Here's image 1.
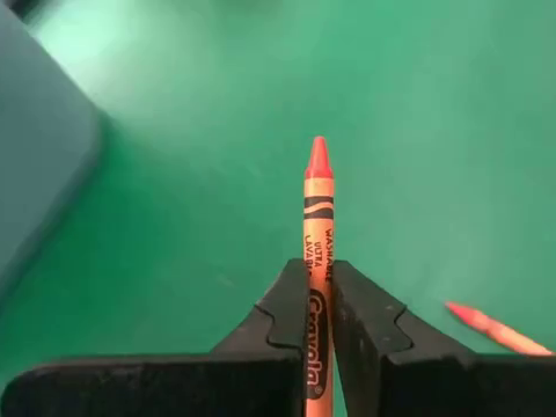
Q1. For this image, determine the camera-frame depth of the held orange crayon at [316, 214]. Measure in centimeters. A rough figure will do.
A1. 10 cm.

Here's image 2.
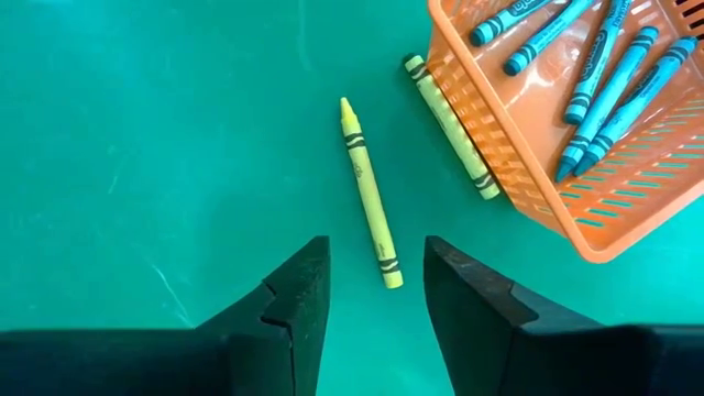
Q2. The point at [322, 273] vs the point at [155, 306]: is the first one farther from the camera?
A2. No.

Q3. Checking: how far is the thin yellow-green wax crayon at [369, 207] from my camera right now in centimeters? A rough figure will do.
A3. 17 cm.

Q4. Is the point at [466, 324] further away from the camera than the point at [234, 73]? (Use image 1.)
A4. No.

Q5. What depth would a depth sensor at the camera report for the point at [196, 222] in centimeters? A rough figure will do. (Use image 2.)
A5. 17 cm.

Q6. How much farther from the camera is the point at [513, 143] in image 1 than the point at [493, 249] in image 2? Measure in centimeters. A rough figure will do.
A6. 5 cm.

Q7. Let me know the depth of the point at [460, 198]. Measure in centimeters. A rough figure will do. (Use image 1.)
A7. 22 cm.

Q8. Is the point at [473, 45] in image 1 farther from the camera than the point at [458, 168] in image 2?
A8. Yes.

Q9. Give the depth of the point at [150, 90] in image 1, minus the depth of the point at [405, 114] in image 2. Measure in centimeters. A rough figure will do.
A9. 11 cm.

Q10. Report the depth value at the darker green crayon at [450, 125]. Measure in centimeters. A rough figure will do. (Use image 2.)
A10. 17 cm.

